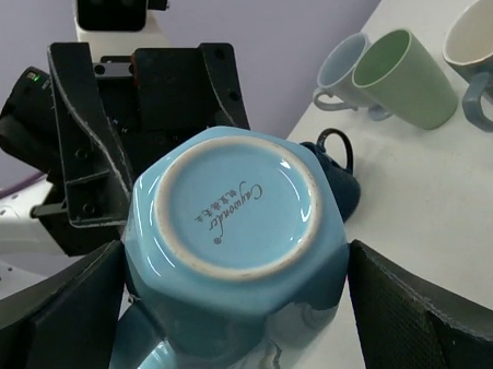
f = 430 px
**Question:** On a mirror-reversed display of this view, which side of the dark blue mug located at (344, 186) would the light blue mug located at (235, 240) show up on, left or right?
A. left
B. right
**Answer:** B. right

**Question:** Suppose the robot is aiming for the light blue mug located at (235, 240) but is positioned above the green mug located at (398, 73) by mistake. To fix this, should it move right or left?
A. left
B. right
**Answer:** A. left

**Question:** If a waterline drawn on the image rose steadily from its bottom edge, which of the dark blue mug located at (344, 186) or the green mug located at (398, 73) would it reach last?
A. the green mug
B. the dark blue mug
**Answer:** A. the green mug

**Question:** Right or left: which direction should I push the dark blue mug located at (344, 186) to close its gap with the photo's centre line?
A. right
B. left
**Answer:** B. left

